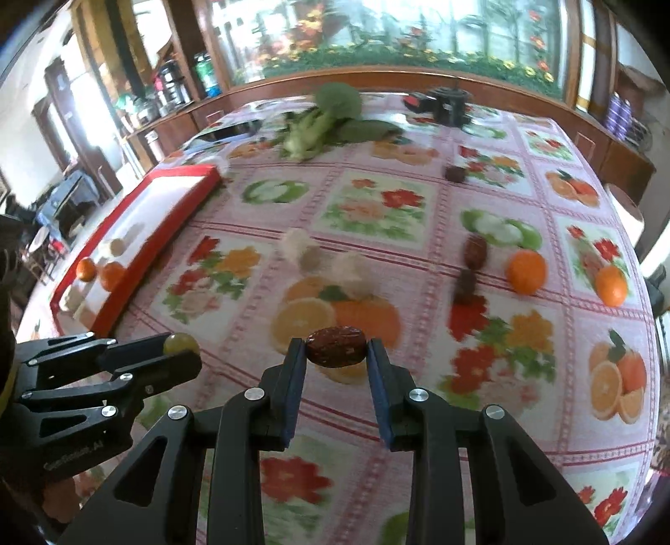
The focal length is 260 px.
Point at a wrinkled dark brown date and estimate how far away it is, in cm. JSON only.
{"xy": [331, 347], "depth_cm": 11.5}
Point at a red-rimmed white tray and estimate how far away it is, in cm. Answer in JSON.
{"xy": [154, 211], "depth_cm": 30.9}
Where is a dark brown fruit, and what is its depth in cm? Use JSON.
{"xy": [475, 248], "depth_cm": 16.7}
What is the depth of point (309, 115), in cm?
31.1
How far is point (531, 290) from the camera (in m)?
0.143
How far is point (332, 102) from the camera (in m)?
0.323
